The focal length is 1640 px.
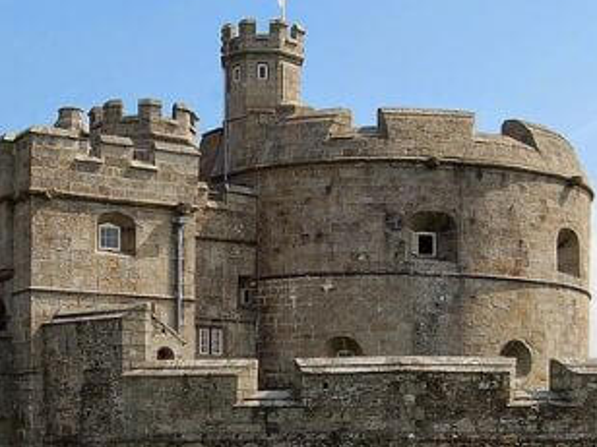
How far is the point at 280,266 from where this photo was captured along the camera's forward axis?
149ft

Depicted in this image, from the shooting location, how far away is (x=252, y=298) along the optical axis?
45705mm

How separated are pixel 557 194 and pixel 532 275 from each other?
2646mm

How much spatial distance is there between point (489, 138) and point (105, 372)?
1425cm

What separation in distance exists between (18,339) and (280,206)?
897 cm

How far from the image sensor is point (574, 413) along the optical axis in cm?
3226

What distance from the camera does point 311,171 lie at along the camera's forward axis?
149 feet

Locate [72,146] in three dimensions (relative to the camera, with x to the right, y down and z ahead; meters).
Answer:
(-5.75, -1.98, 41.45)

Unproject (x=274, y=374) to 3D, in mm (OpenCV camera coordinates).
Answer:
(-665, 4144, 44897)

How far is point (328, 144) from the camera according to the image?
4520cm

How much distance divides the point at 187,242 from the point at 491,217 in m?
8.62

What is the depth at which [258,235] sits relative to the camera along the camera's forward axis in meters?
45.9

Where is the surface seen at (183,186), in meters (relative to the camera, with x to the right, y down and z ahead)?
(-3.04, -0.97, 43.08)

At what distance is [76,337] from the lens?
38.5m

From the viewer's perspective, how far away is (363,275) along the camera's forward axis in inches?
1760

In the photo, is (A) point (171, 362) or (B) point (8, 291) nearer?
(A) point (171, 362)

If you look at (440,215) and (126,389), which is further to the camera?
(440,215)

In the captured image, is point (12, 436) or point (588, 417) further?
point (12, 436)

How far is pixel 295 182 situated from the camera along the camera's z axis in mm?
45608

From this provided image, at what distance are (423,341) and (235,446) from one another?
40.9 feet

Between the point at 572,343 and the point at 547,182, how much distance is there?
4724mm
